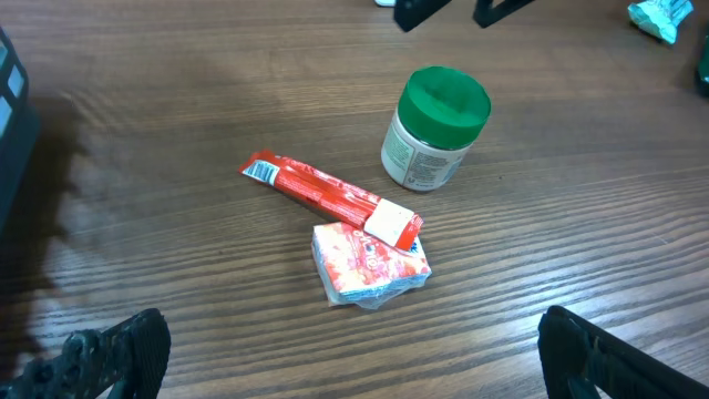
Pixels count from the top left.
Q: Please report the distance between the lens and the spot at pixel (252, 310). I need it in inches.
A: Around 9.4in
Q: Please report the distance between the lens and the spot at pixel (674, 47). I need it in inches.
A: Around 22.0in
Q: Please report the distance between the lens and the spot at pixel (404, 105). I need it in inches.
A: Around 10.3in
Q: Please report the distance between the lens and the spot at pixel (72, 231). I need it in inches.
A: Around 9.6in
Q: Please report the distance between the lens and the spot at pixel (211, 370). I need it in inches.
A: Around 8.5in
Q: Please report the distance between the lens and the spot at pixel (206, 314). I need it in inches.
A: Around 9.1in
